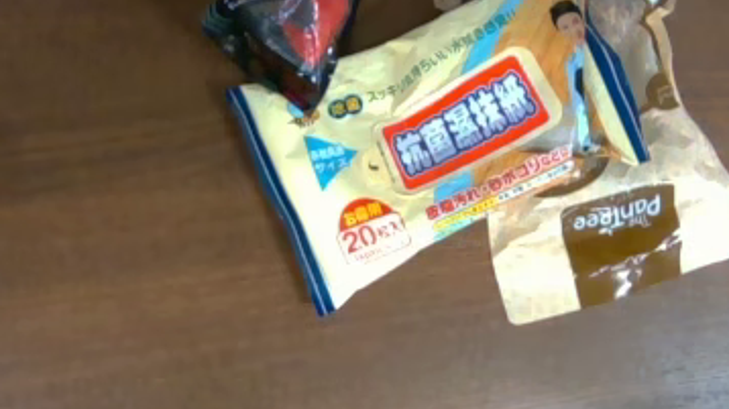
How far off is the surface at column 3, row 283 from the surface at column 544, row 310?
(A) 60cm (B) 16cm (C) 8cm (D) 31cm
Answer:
D
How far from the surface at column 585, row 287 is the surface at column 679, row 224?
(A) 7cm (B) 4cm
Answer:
A
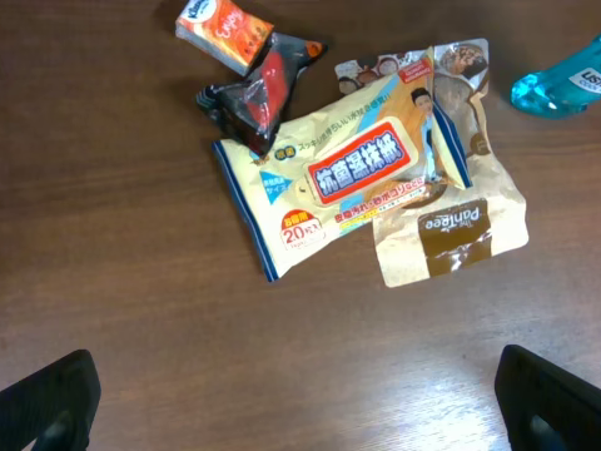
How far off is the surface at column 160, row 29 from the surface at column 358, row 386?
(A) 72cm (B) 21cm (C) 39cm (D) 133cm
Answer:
C
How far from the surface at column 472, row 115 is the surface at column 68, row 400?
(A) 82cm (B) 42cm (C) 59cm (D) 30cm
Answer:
B
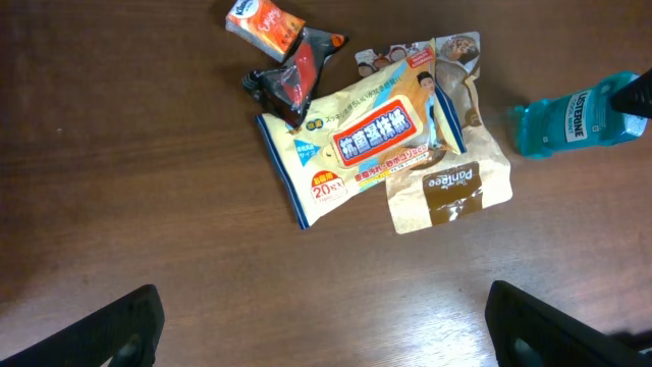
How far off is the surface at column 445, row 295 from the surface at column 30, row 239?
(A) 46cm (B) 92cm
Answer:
A
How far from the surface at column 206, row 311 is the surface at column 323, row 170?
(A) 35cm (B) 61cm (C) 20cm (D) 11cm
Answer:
C
